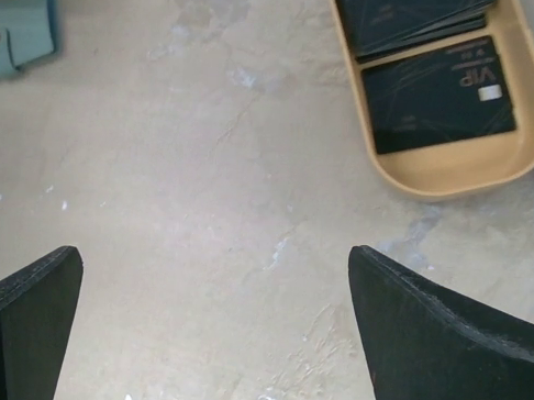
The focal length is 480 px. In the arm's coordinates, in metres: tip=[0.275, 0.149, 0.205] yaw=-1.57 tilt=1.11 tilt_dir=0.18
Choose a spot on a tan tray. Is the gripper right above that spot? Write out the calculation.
Tan tray: pixel (441, 171)
Where the gripper would land: (311, 276)
Error right in the image ≈ 0.087 m
Error up in the image ≈ 0.066 m
Image right, in the arm's axes = (cos(yaw), sin(yaw)) = (cos(-1.57), sin(-1.57)) = (0.001, -1.000)
Image up, in the arm's axes = (-sin(yaw), cos(yaw)) = (1.000, 0.001)
Move = error right × image right + error up × image up = 0.087 × (0.001, -1.000) + 0.066 × (1.000, 0.001) = (0.066, -0.087) m
New position = tip + move = (0.275, 0.149) + (0.066, -0.087) = (0.341, 0.062) m
Length of the move = √(0.066² + (-0.087)²) = 0.109 m
Lined up (within 0.02 m)? 0.109 ≥ 0.02, so no
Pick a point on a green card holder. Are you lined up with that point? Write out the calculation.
Green card holder: pixel (7, 28)
Where the gripper would land: (311, 276)
Error right in the image ≈ -0.259 m
Error up in the image ≈ 0.223 m
Image right, in the arm's axes = (cos(yaw), sin(yaw)) = (cos(-1.57), sin(-1.57)) = (0.001, -1.000)
Image up, in the arm's axes = (-sin(yaw), cos(yaw)) = (1.000, 0.001)
Move = error right × image right + error up × image up = -0.259 × (0.001, -1.000) + 0.223 × (1.000, 0.001) = (0.223, 0.259) m
New position = tip + move = (0.275, 0.149) + (0.223, 0.259) = (0.498, 0.408) m
Length of the move = √(0.223² + 0.259²) = 0.342 m
Lined up (within 0.02 m)? 0.342 ≥ 0.02, so no
